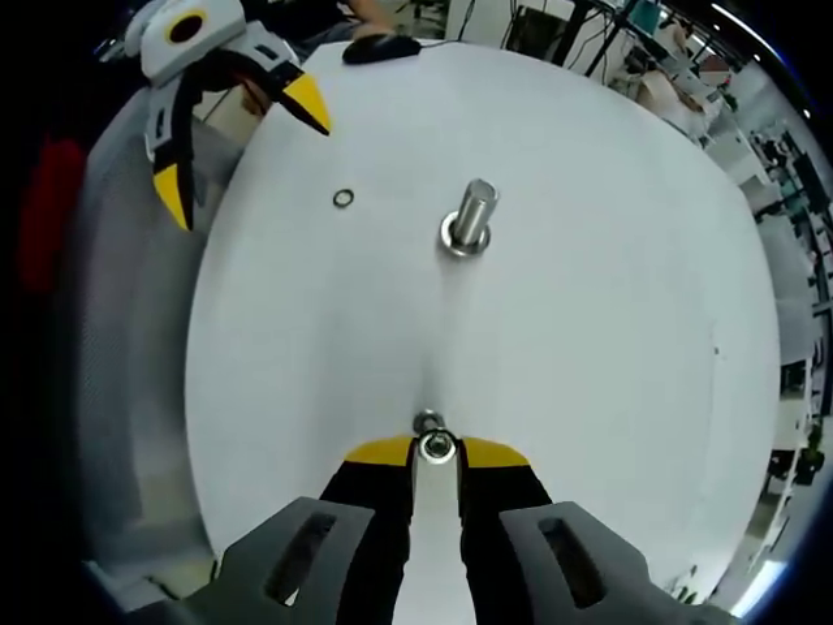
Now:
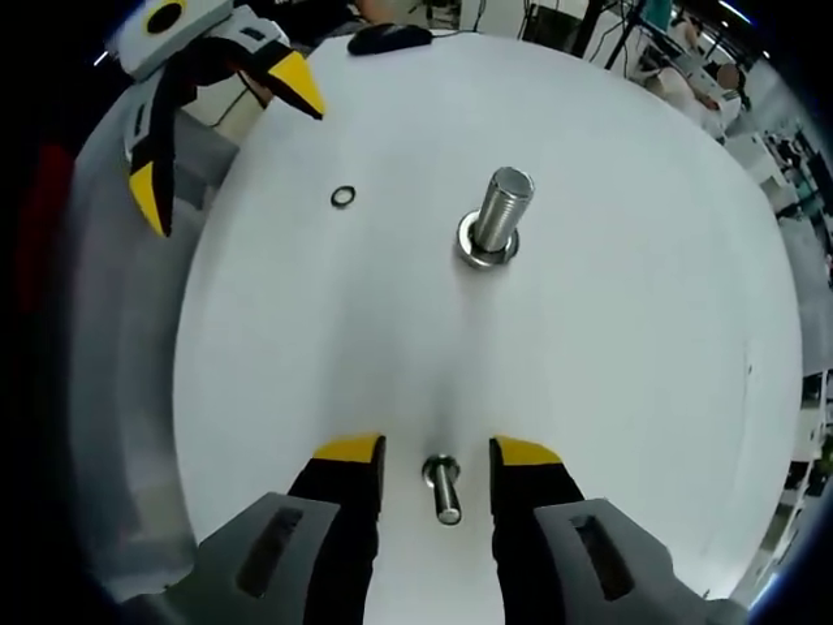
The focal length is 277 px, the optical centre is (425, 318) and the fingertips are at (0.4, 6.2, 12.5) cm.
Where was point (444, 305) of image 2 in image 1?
[429, 288]
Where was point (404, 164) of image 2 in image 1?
[394, 170]
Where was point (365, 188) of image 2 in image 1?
[361, 190]
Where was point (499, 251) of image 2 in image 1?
[473, 244]
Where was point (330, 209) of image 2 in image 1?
[331, 209]
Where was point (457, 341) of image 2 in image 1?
[437, 319]
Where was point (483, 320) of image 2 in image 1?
[460, 300]
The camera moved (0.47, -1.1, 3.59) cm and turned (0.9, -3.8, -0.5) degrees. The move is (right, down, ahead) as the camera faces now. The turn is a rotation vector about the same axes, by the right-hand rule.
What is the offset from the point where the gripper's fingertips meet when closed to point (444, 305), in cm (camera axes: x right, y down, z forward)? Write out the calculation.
Match in image 1: (429, 288)
Lens distortion: small
Without the rotation = (429, 288) rotated by (-0.9, 3.8, 0.5) degrees = (448, 292)
Disparity in y = 292 - 305 = -13 px
Pixels from centre = 292 - 318 = -26 px
Depth = (focal length · move down - pixels from centre · move ahead) / disparity = (277 · (-1.1) - (-26) · 3.59) / (-13) = (-304.7 - (-93.34)) / (-13) = -211.36 / (-13) = 16.3 cm
Right of the camera = (x - centre x) · depth / focal length = (444 - 425) · 16.3 / 277 = 1.1 cm
Down from the camera = (y - centre y) · depth / focal length = (305 - 318) · 16.3 / 277 = -0.8 cm
From the fingertips = (right, down, depth) - fingertips = (1.1, -0.8, 16.3) - (0.4, 6.2, 12.5) = (0.7, -7.0, 3.8) cm
Would the fingertips close on that exact spot? no
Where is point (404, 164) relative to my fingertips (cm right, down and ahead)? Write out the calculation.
Match in image 1: (394, 170)
Lens distortion: too large to triangulate
Estimated depth ≈ 18.0 cm
Right of the camera ≈ -1.6 cm
Down from the camera ≈ -11.3 cm
From the fingertips = (right, down, depth) - fingertips = (-1.6, -11.3, 18.0) - (0.4, 6.2, 12.5) = (-2.0, -17.5, 5.5) cm
Would the fingertips close on that exact spot? no
